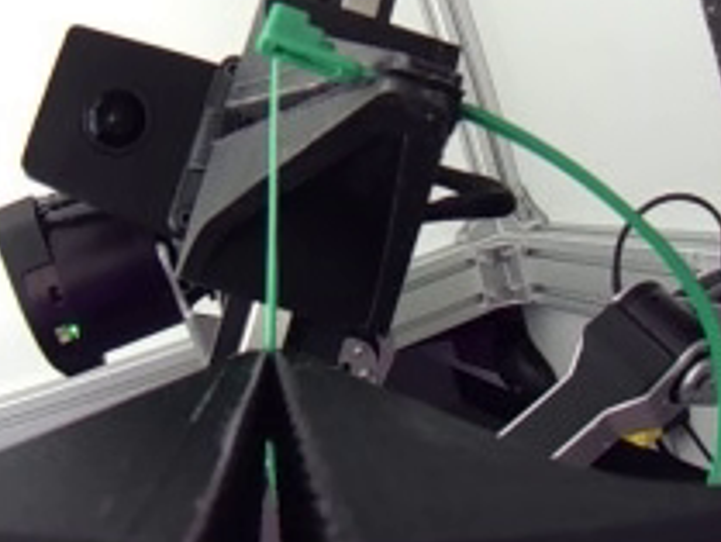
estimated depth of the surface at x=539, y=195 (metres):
0.81
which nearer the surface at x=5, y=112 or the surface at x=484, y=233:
surface at x=5, y=112
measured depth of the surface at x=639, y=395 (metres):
0.46
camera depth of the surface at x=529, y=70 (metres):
0.75
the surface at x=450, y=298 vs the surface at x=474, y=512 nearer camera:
surface at x=474, y=512
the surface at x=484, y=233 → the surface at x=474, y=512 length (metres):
0.80
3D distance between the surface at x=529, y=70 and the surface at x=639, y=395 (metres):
0.39
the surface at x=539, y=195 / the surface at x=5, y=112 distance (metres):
0.55
